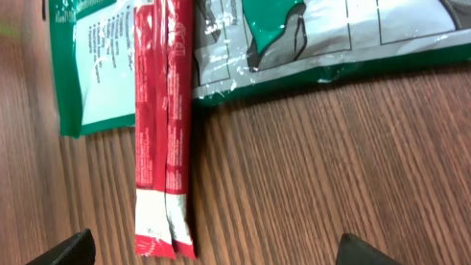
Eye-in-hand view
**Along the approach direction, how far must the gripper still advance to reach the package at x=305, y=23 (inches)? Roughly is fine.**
2

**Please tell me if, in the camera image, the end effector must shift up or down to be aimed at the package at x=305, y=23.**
up

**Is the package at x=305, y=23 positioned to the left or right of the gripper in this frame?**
right

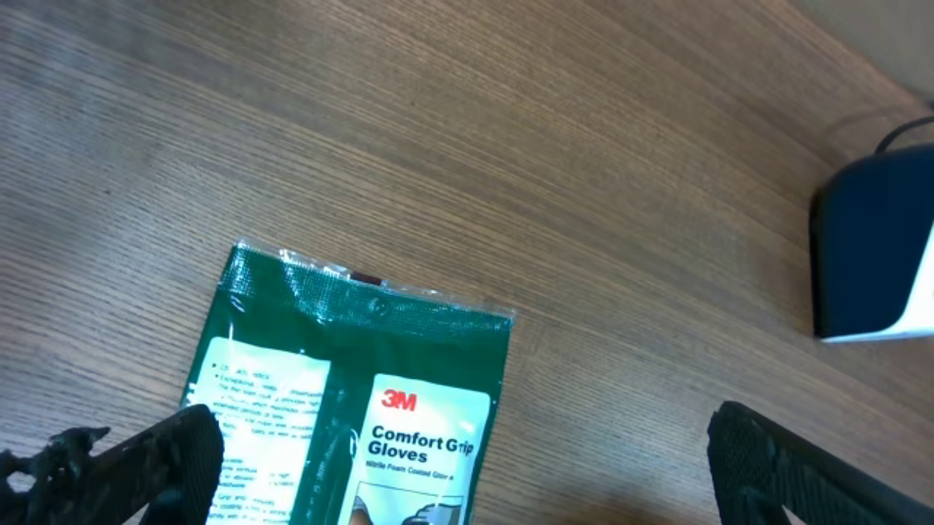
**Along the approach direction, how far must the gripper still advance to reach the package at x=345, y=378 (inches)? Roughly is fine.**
4

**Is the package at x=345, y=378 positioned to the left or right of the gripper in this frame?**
left

